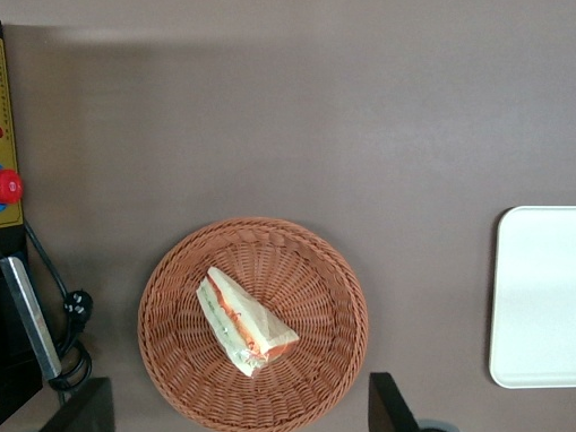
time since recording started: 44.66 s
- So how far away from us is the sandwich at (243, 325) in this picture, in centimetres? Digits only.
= 51
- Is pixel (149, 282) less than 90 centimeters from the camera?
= Yes
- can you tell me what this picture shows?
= a top-down view of a grey surface with a wedge sandwich in a round woven basket, a white tray-like object on the right, and a yellow and black device with a cable on the left.
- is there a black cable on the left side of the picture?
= yes, a black cable is bunched up on the left side.
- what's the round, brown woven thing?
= a wicker basket
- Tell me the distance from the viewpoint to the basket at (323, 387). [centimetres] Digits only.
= 58
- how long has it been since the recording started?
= it's been 44.66 seconds since the recording started.
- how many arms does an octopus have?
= an octopus has eight arms.
